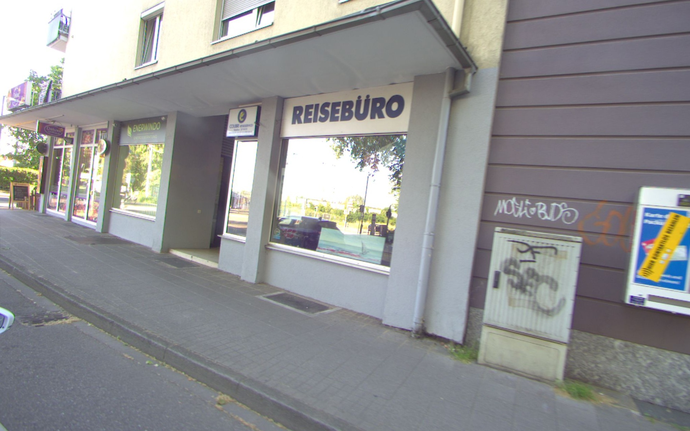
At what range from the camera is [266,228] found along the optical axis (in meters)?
6.16

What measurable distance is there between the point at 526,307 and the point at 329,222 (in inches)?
274

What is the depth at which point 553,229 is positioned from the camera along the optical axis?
3715 mm

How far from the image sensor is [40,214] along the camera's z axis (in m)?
13.4

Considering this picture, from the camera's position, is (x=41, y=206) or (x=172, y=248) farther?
(x=41, y=206)

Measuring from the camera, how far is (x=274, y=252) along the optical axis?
6.13 meters

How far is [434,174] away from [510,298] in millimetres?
1576

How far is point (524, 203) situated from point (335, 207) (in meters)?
6.47

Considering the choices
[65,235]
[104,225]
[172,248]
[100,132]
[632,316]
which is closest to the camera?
[632,316]

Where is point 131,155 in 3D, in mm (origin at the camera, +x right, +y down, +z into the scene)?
(-6465, -2012, 10658)

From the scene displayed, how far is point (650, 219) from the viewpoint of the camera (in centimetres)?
314

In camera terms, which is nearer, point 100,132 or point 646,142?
point 646,142

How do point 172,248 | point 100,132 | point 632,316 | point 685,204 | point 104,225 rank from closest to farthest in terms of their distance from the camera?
point 685,204 → point 632,316 → point 172,248 → point 104,225 → point 100,132

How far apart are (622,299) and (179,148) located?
842cm

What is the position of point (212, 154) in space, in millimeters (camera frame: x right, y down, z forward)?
(-3350, -1712, 8876)

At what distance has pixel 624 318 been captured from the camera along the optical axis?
3.38 meters

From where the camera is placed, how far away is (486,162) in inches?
155

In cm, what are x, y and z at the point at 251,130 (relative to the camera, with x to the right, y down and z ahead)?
(-173, -166, 645)

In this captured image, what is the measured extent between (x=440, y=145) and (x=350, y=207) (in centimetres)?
552

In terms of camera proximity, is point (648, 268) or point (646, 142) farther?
point (646, 142)

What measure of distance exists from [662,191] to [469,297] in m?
1.95

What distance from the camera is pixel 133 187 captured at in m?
10.8

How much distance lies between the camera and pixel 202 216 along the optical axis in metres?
8.85
